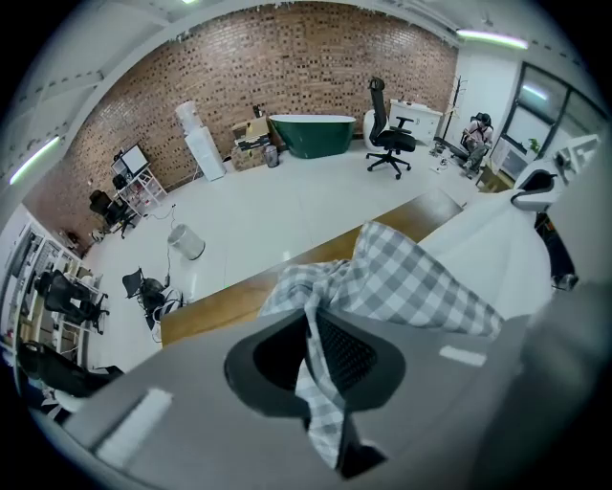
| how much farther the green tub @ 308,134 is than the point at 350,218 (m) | 0.5 |
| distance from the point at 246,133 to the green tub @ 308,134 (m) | 1.0 |
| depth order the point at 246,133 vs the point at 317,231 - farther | point at 246,133 |
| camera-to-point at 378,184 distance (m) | 1.7 |
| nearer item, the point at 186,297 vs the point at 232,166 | point at 186,297 |
